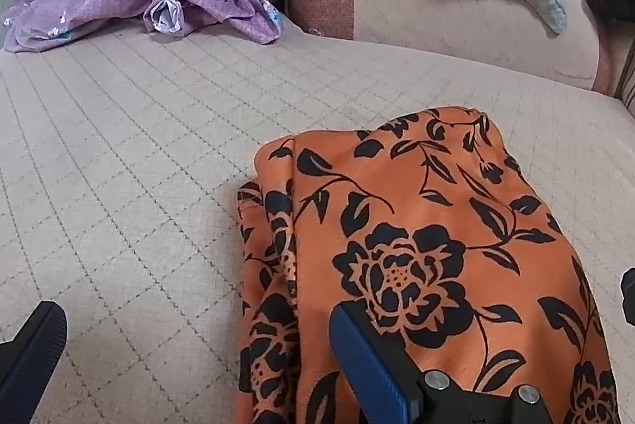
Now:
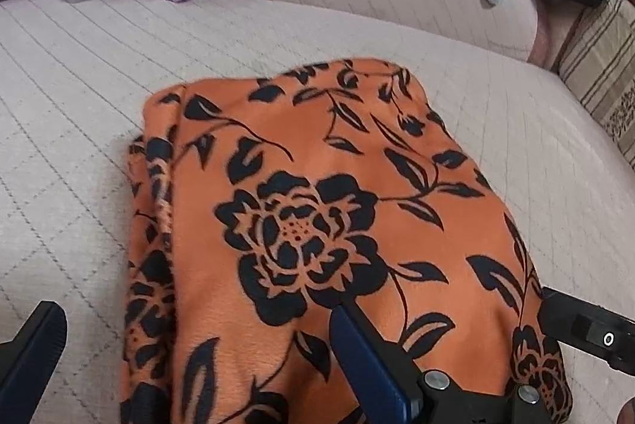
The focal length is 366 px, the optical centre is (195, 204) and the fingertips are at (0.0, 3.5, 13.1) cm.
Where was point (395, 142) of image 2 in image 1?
[478, 191]
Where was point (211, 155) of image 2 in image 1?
[327, 209]
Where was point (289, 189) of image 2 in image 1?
[391, 240]
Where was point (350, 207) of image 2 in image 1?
[442, 255]
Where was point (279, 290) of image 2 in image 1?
[383, 330]
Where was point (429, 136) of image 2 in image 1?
[507, 183]
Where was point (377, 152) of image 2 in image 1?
[464, 202]
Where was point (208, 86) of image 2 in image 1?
[314, 139]
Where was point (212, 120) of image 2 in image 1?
[325, 175]
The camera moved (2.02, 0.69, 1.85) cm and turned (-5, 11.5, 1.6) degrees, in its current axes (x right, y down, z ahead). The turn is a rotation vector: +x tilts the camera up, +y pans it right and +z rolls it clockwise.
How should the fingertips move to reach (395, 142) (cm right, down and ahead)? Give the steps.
Match in image 1: (478, 191)
Lens distortion: too large to triangulate
Estimated depth ~ 18.8 cm
Right of the camera ~ 11.6 cm
Down from the camera ~ -3.6 cm
From the fingertips = (right, down, depth) - fingertips = (11.6, -3.6, 18.8) - (0.0, 3.5, 13.1) = (11.6, -7.1, 5.7) cm
Between the fingers? no
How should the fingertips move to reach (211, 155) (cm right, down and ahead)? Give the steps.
Match in image 1: (327, 209)
Lens distortion: too large to triangulate
Estimated depth ~ 14.6 cm
Right of the camera = (x - centre x) * depth / focal length = (211 - 195) * 14.6 / 366 = 0.6 cm
Down from the camera = (y - centre y) * depth / focal length = (155 - 204) * 14.6 / 366 = -2.0 cm
From the fingertips = (right, down, depth) - fingertips = (0.6, -2.0, 14.6) - (0.0, 3.5, 13.1) = (0.6, -5.5, 1.5) cm
Between the fingers? no
